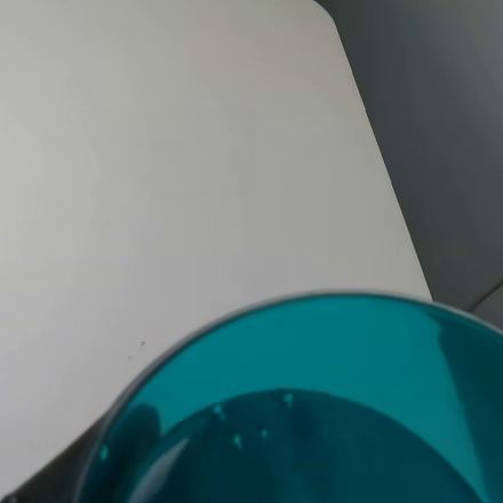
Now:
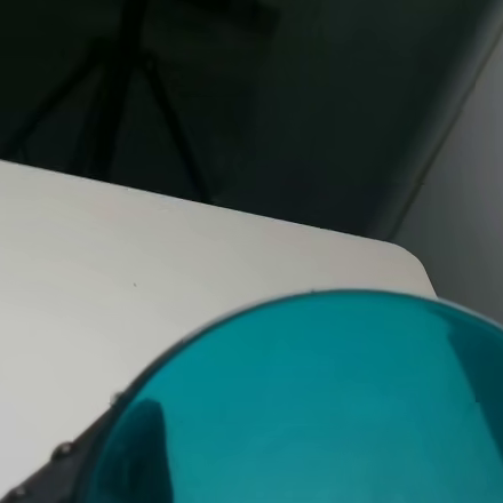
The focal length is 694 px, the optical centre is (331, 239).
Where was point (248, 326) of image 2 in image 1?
moved
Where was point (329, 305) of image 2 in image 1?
moved
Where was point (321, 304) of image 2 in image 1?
moved
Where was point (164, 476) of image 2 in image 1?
on the gripper
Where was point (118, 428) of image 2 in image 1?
on the gripper
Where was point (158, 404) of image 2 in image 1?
on the gripper
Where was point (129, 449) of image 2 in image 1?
on the gripper
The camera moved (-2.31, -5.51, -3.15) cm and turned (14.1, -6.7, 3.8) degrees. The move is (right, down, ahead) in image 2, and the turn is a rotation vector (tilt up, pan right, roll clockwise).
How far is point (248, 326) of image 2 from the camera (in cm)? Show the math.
Match in image 1: it moved, so can't triangulate
Estimated depth ~ 11.4 cm
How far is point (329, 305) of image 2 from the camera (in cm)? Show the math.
Match in image 1: it moved, so can't triangulate
Estimated depth ~ 11.8 cm
